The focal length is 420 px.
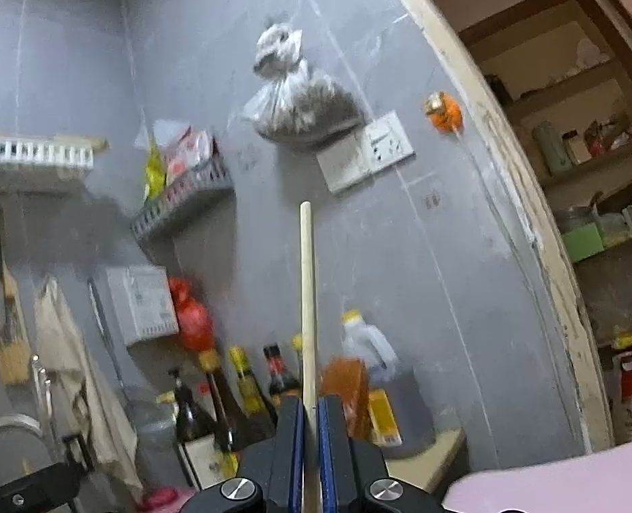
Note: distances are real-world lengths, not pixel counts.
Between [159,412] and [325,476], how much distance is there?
2.661ft

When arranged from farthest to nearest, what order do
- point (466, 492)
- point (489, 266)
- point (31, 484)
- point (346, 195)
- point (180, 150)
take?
1. point (180, 150)
2. point (346, 195)
3. point (489, 266)
4. point (466, 492)
5. point (31, 484)

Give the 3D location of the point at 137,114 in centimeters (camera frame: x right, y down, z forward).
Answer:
(-50.6, -42.0, 108.0)

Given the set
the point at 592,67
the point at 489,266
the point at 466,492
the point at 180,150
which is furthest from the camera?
the point at 592,67

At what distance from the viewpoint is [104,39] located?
3.502 feet

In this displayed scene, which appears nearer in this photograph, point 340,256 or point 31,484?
point 31,484

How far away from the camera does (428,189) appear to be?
2.213ft

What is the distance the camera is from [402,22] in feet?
2.252

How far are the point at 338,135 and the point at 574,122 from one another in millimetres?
1533

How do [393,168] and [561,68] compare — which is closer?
[393,168]

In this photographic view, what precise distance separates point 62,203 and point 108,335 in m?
0.312

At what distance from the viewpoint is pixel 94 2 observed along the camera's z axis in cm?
108.4

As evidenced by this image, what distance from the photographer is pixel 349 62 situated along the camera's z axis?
0.743 meters

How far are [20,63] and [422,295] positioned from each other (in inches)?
43.38

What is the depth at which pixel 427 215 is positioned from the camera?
0.676m

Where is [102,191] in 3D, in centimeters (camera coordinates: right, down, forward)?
(-50.5, -16.6, 89.5)

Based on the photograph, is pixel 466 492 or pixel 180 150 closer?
pixel 466 492

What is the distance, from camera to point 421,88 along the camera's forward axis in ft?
2.215

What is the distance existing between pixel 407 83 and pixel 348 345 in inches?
18.50

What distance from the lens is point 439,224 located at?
2.186 ft

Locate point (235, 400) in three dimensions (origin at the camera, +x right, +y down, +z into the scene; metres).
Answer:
(-0.139, 0.248, 0.681)

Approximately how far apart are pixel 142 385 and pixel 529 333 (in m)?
0.741

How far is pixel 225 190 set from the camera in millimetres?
879
